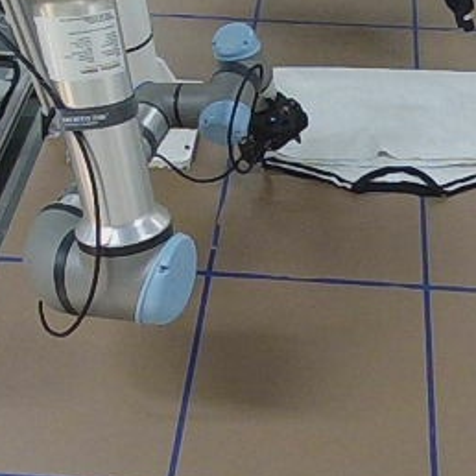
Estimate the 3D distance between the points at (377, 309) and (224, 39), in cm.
52.3
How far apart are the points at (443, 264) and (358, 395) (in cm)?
32.0
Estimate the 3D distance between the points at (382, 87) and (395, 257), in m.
0.489
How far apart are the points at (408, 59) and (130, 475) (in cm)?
114.6
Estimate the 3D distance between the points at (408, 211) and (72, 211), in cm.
68.0
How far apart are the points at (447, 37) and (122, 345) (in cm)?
111.1
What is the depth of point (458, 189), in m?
1.372
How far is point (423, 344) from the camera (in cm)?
117.2
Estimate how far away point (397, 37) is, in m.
1.682
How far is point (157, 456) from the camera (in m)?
1.052
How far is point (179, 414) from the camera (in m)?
1.092
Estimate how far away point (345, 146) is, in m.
1.440
